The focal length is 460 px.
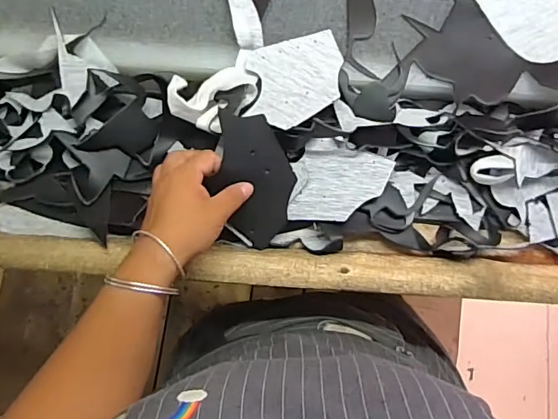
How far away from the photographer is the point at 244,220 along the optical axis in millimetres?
480

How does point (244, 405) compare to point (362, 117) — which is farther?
point (362, 117)

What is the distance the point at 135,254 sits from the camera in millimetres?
397

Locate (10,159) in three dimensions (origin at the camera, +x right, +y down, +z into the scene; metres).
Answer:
(-0.293, -0.054, 0.501)

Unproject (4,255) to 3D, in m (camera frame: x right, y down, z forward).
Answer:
(-0.270, 0.045, 0.453)

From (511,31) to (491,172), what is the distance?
0.160 meters

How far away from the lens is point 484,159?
478 millimetres

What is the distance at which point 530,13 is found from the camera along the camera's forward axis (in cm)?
51.1

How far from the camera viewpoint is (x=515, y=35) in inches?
20.02

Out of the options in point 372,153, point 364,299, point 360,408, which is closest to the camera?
point 360,408

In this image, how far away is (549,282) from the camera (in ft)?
1.473

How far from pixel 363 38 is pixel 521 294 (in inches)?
12.31

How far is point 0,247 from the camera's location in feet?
1.508

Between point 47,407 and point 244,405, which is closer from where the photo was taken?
point 244,405

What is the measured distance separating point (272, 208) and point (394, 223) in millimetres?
129

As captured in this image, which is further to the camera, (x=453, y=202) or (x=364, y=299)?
(x=364, y=299)

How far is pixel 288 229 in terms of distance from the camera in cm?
48.2

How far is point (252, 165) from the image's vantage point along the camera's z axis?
463 millimetres

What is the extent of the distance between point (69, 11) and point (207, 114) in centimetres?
21.1

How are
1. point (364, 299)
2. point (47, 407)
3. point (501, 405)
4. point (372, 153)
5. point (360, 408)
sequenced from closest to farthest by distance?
1. point (360, 408)
2. point (47, 407)
3. point (372, 153)
4. point (364, 299)
5. point (501, 405)

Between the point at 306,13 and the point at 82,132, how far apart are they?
0.913ft

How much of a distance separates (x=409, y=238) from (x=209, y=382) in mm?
281

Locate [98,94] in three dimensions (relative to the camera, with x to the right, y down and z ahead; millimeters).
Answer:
(-196, -125, 497)
